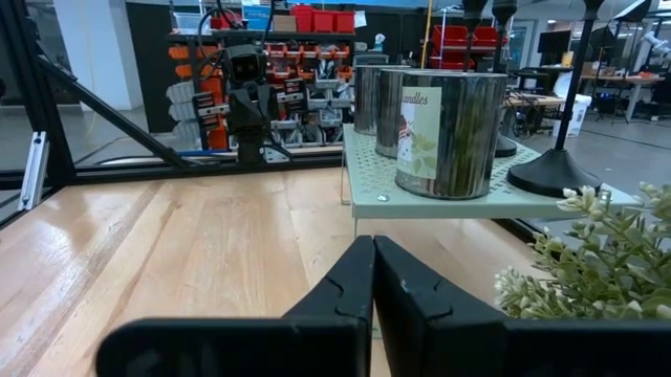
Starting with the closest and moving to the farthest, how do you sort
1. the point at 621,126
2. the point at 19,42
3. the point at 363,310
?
the point at 363,310
the point at 19,42
the point at 621,126

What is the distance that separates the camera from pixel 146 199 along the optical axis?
601mm

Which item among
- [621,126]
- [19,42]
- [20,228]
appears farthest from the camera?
[621,126]

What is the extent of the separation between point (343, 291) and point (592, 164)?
422.1cm

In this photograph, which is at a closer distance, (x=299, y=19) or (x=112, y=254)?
(x=112, y=254)

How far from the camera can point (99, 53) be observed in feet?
11.827

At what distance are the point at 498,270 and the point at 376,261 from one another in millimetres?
380

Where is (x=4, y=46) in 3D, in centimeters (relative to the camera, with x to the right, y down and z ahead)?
(-56.1, -24.2, 56.6)

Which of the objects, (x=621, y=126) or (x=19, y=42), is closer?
(x=19, y=42)

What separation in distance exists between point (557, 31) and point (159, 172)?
569.4cm

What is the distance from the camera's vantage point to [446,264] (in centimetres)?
41.8

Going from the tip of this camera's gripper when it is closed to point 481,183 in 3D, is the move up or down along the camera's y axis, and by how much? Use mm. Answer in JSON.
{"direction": "up", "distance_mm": 23}

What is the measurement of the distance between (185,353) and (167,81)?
3778 mm

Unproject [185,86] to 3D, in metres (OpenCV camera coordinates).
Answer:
(-1.113, -0.756, 2.456)

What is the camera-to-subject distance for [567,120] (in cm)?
27.2

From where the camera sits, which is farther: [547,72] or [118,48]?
[547,72]

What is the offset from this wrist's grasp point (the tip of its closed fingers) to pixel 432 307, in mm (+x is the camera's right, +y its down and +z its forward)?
(7, 3, -48)

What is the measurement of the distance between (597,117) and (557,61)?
1.460m

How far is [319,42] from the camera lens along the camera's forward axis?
224.1cm

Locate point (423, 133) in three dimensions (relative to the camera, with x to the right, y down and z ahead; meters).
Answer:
(0.064, -0.042, 0.251)

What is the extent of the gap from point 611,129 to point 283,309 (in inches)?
244.34

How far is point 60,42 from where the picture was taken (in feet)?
11.830

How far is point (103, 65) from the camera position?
364.0 cm

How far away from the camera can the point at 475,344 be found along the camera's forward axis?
0.041 meters

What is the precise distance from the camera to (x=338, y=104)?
7.588 feet

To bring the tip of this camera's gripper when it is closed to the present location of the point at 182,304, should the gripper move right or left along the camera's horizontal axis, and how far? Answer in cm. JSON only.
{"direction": "left", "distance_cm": 17.2}

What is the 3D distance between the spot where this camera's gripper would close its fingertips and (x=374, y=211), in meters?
0.145
